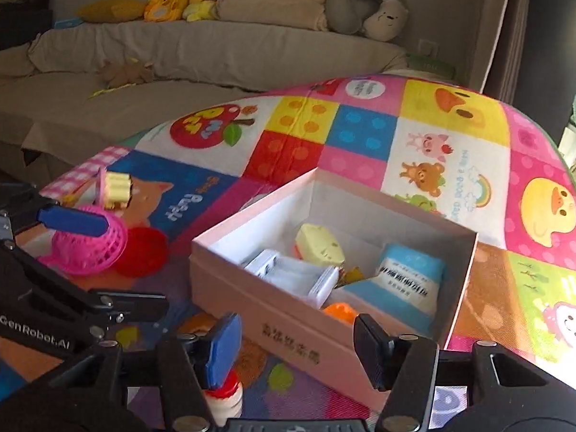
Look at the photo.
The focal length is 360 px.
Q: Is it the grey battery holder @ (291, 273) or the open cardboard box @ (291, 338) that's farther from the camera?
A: the grey battery holder
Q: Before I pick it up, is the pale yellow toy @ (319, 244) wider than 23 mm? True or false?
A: true
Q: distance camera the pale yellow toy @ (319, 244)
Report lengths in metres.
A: 0.35 m
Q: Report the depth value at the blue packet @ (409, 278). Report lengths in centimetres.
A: 30 cm
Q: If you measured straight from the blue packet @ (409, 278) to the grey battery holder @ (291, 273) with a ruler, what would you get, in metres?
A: 0.11 m
